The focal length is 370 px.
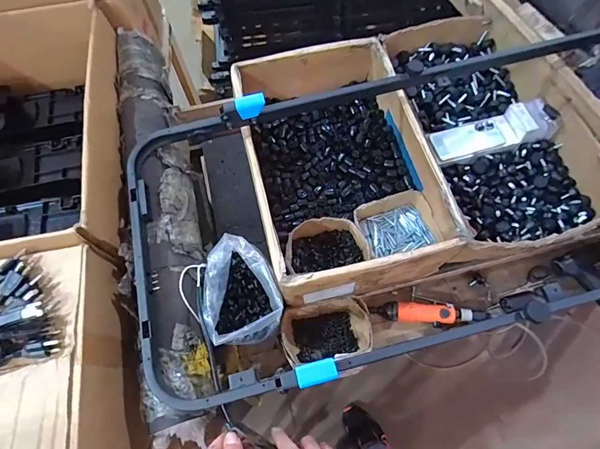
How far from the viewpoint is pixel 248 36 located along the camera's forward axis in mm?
1908

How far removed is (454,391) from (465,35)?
1.123 meters

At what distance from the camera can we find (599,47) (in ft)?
2.782

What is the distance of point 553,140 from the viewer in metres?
0.851

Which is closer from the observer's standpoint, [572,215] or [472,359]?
[572,215]

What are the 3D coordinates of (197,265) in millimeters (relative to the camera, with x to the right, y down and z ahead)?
(-181, 72, 656)

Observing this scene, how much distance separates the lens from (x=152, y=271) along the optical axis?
2.025 ft

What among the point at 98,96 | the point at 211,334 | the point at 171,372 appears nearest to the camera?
the point at 171,372

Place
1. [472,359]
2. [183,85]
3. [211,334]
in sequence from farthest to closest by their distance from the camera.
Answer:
1. [183,85]
2. [472,359]
3. [211,334]

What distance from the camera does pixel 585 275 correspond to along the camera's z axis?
786 mm

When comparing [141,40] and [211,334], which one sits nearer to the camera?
[211,334]

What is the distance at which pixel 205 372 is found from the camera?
599mm

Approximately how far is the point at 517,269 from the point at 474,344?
0.519m

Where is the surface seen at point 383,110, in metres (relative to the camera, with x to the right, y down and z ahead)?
(0.203, -0.278, 0.909)

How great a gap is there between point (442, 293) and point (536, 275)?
0.253 meters

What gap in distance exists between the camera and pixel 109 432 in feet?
1.825

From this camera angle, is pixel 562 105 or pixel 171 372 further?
pixel 562 105

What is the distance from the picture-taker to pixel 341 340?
0.761m

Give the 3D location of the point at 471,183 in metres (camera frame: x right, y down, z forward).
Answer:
(0.384, -0.091, 0.834)

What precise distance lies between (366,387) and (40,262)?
1.123 meters

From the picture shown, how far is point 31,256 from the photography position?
0.588 meters

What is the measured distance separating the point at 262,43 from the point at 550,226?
67.64 inches

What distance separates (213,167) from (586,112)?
2.753 feet
